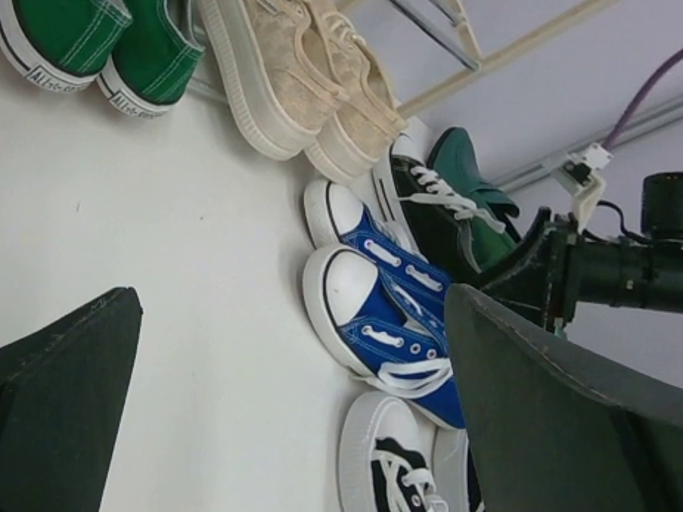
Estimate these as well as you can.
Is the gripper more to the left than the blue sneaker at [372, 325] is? Yes
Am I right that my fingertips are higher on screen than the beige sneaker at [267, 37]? No
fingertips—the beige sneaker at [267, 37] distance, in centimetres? About 37.5 cm
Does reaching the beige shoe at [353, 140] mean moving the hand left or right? Right
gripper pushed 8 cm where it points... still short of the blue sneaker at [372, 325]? Yes
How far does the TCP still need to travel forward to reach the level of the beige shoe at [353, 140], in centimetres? About 32.9 cm
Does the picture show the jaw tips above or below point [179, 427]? Above
